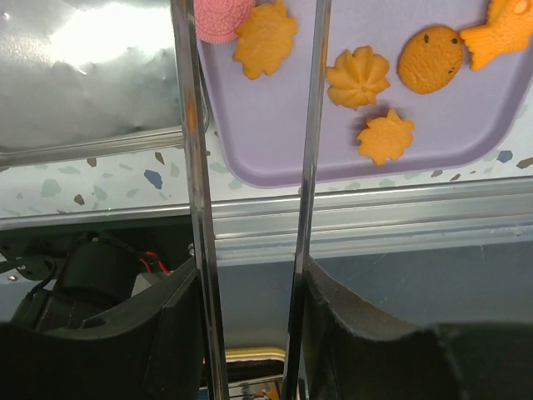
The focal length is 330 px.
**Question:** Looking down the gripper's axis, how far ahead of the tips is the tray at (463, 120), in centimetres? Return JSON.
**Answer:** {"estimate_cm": 13.2}

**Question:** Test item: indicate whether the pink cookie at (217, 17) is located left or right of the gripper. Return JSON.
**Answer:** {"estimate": "left"}

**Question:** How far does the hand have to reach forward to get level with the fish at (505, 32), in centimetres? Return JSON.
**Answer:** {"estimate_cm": 12.6}

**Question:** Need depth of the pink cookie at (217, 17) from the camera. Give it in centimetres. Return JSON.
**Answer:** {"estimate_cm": 17.9}

